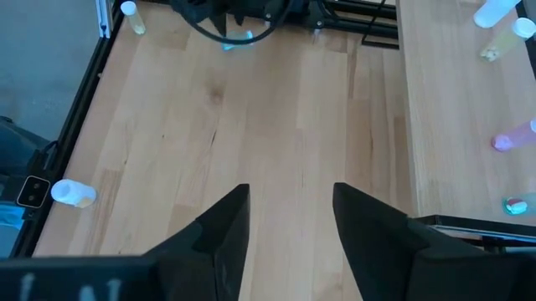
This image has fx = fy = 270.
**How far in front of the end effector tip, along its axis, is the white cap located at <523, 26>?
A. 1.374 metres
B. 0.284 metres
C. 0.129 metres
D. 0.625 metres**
B. 0.284 metres

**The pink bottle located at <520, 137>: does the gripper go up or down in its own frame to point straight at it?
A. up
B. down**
B. down

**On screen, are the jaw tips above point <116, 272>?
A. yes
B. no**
A. yes

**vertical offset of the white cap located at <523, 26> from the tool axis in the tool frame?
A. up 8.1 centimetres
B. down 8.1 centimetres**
A. up 8.1 centimetres

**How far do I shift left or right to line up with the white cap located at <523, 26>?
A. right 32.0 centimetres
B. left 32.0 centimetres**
A. right 32.0 centimetres

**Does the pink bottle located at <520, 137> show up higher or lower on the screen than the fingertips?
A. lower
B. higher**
B. higher

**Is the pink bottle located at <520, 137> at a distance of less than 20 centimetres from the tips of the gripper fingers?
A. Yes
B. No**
B. No

